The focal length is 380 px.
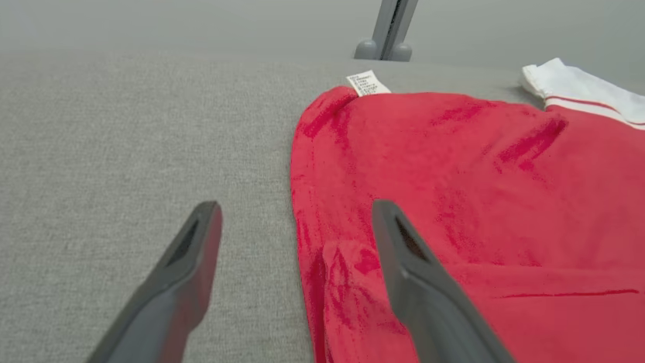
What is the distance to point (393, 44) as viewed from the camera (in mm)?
722

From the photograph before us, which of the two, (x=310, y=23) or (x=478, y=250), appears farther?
(x=310, y=23)

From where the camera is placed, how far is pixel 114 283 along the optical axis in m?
0.18

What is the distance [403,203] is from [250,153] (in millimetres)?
104

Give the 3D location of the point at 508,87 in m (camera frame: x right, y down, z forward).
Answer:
(0.188, -0.095, 0.388)

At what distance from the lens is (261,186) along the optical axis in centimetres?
23.4

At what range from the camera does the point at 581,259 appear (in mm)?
221

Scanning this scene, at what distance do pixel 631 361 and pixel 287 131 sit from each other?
227 mm

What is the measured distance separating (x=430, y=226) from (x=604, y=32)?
0.82 m

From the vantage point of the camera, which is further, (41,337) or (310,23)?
(310,23)

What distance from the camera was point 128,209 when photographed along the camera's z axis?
21.0 centimetres

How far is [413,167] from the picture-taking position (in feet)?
0.82

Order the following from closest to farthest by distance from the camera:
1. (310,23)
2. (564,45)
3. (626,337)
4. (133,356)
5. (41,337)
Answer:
(133,356)
(41,337)
(626,337)
(310,23)
(564,45)

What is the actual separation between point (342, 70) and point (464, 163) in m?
0.16

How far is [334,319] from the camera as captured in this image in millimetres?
166

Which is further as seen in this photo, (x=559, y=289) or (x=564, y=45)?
(x=564, y=45)

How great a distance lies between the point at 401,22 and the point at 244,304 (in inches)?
25.25

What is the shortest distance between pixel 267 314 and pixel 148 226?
0.268 feet

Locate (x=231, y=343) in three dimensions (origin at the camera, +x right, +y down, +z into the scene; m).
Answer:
(-0.040, 0.071, 0.170)

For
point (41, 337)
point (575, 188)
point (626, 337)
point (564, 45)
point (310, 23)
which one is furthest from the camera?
point (564, 45)

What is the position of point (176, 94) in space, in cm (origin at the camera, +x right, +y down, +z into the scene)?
(-11.8, -7.0, 29.9)

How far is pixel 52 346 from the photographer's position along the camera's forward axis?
0.519 ft

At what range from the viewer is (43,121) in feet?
0.84
